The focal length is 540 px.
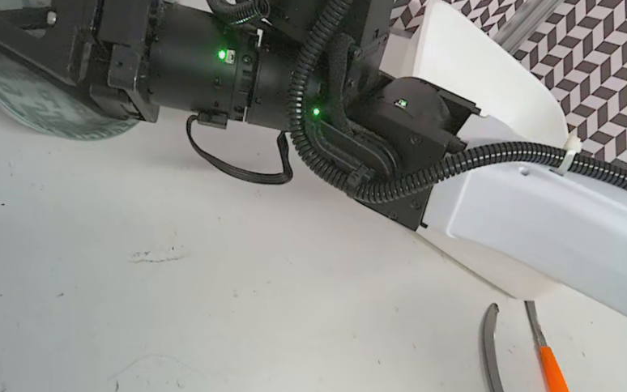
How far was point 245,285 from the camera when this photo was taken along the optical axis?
40.2 centimetres

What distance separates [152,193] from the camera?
40.3cm

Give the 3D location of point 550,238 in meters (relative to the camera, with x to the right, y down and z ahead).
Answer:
(0.126, 0.021, 0.275)

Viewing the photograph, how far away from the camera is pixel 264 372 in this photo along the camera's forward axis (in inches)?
14.72

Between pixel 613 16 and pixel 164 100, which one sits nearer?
pixel 164 100

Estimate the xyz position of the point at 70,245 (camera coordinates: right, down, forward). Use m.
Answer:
(-0.144, 0.028, 0.352)

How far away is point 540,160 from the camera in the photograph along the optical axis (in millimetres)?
275

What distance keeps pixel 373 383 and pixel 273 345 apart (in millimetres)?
85

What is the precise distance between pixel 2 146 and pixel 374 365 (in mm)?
292

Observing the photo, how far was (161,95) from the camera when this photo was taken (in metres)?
0.328

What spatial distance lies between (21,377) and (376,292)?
0.262 metres

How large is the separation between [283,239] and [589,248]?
241 mm

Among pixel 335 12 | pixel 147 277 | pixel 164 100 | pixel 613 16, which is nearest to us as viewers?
pixel 335 12

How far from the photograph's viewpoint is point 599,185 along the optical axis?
0.273m

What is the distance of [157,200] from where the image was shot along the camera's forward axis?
40.2 cm

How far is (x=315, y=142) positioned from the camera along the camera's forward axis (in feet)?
0.986

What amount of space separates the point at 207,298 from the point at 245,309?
2.7 centimetres

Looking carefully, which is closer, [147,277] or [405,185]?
[405,185]

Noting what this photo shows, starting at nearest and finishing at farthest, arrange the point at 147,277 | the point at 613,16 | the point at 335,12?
the point at 335,12 < the point at 147,277 < the point at 613,16

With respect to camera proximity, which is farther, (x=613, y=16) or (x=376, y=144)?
(x=613, y=16)

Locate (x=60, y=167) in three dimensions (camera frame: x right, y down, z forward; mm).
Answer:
(-161, -18, 377)

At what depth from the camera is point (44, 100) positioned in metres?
0.333

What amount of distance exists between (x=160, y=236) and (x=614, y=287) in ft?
0.937
